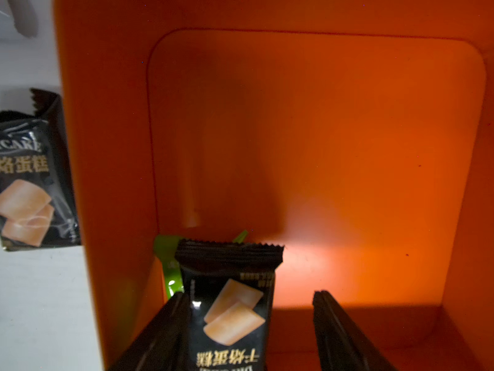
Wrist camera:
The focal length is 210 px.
The gap between the jaw tips and the green packet seen at x=176, y=283 is about 1.5 inches.
To point right at the black packet seen at x=13, y=143, the image-frame shift for the gripper is up.
The lateral correction needed for the black packet seen at x=13, y=143 is to the left.
